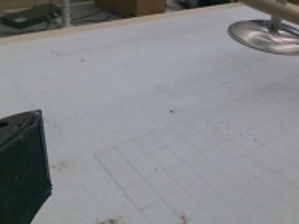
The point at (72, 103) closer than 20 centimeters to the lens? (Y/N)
N
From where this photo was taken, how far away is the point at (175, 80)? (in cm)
41.3 centimeters
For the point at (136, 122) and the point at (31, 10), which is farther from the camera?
The point at (31, 10)
